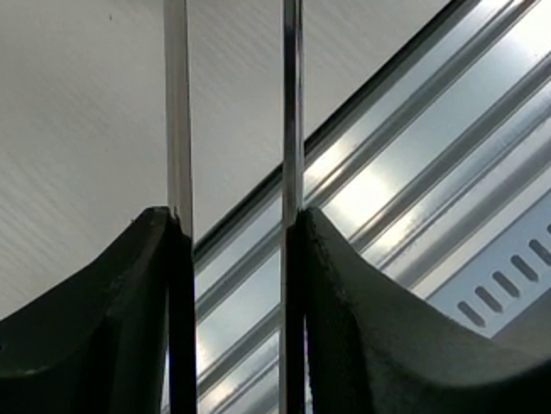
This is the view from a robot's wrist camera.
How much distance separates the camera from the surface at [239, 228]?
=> Approximately 0.310m.
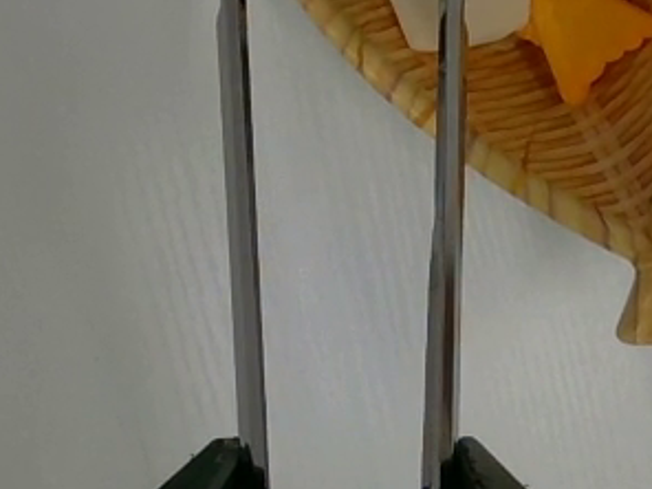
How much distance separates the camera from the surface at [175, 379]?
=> Approximately 0.288m.
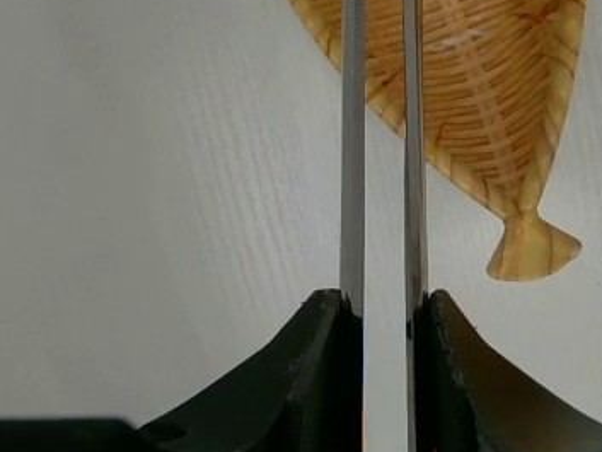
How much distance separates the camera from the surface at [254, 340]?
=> Approximately 0.315m.
